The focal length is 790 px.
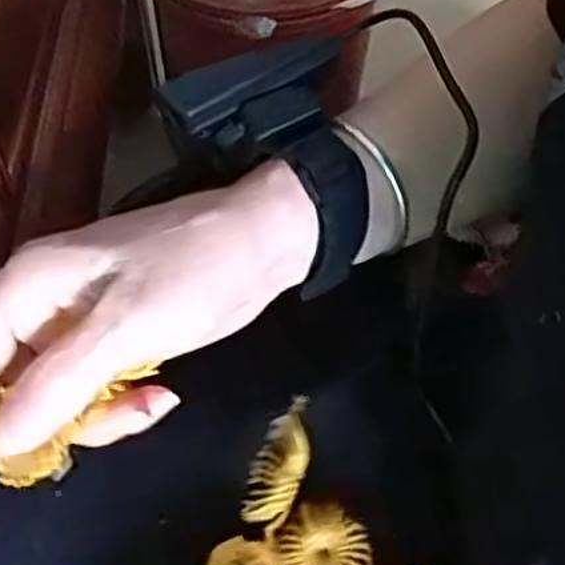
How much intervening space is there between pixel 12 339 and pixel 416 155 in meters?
0.169

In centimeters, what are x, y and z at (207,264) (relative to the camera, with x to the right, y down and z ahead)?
(-2.5, -0.6, 25.4)

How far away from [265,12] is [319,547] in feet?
1.732

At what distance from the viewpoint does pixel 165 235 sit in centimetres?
25.2

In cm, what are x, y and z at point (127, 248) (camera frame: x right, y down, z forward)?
(-5.0, -1.1, 24.9)

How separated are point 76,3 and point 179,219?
23.61 inches

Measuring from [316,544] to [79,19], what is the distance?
0.631 metres

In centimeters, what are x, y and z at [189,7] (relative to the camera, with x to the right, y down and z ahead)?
(-8.8, -26.1, 71.7)

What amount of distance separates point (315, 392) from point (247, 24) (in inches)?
18.75

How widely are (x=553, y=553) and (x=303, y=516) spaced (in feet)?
0.316

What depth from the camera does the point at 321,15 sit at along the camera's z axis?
720 millimetres

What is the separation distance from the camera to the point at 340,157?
28.8 centimetres

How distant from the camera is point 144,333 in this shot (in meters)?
0.245

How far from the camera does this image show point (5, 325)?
25.5 centimetres

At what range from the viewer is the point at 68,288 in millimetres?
254

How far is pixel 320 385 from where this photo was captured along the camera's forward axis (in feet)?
1.087

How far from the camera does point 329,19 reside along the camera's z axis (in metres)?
0.724

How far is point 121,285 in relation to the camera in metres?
0.244
